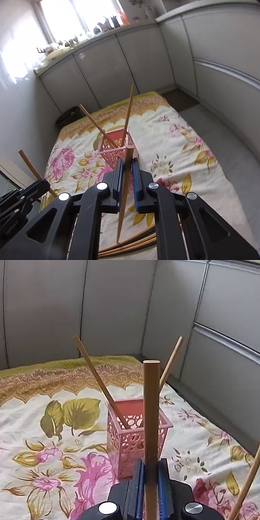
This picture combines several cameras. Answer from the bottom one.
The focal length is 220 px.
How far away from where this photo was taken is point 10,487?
27.4 centimetres

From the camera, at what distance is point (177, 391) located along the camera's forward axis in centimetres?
119.2

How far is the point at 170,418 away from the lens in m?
0.471

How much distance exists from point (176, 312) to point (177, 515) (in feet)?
3.589

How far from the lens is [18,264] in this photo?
0.779 meters

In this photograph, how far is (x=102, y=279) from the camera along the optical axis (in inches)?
40.40

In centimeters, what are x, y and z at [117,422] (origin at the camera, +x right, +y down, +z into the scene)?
(-1.7, 4.2, 28.2)

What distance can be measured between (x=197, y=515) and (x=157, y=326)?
3.984 feet

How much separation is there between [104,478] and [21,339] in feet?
2.996

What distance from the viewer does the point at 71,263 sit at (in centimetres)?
90.4

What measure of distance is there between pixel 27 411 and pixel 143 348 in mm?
1028

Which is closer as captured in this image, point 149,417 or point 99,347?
point 149,417

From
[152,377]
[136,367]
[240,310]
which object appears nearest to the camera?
[152,377]

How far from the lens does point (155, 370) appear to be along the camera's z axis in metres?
0.096

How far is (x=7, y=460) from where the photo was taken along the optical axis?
12.43 inches

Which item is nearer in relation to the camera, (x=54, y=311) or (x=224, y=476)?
(x=224, y=476)

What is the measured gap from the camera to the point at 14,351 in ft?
3.227

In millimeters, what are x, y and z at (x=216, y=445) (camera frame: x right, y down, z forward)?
(173, 108, 402)

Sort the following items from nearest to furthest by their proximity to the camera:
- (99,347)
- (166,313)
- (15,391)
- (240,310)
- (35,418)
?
(35,418), (15,391), (240,310), (166,313), (99,347)

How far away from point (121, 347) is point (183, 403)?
2.806ft

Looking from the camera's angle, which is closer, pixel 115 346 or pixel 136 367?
pixel 136 367

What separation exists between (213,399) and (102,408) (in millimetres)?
638

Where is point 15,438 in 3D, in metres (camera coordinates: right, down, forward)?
(-0.214, 0.083, 0.361)
